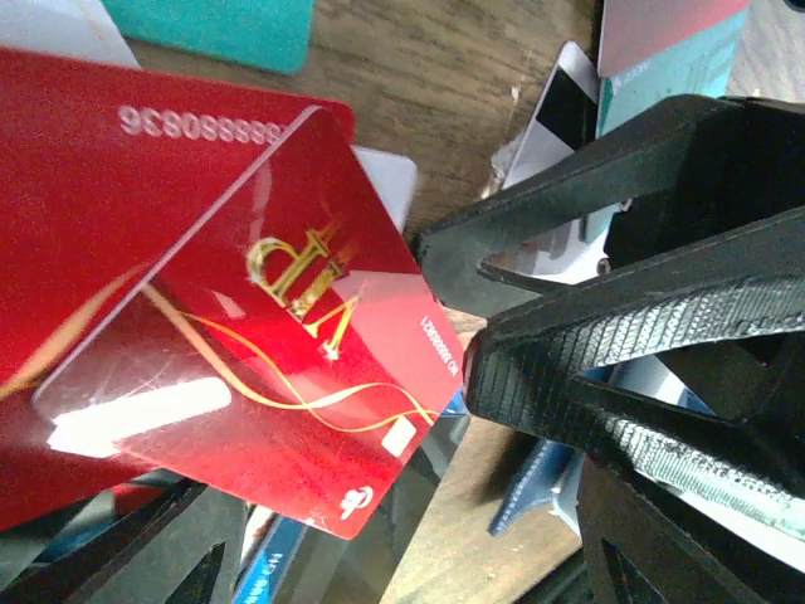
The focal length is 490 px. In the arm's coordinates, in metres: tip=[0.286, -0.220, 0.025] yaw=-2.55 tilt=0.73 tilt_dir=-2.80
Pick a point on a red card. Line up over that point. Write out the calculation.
Red card: at (281, 368)
Spot straight below the gripper: (379, 454)
Offset right in the image ≈ -0.015 m
Offset up in the image ≈ 0.029 m
Image right, in the arm's axes = (cos(yaw), sin(yaw)) = (cos(-2.55), sin(-2.55)) = (-0.830, -0.558)
Image up, in the arm's axes = (-sin(yaw), cos(yaw)) = (0.558, -0.830)
Move = offset right * image right + offset up * image up = -0.015 * (-0.830, -0.558) + 0.029 * (0.558, -0.830) = (0.029, -0.016) m
Goal = tip + move = (0.286, -0.220) + (0.029, -0.016) = (0.315, -0.236) m
Distance to move = sqrt(0.029^2 + (-0.016)^2) = 0.033 m
Lined up before moving (within 0.02 m)? 0.033 >= 0.02, so no
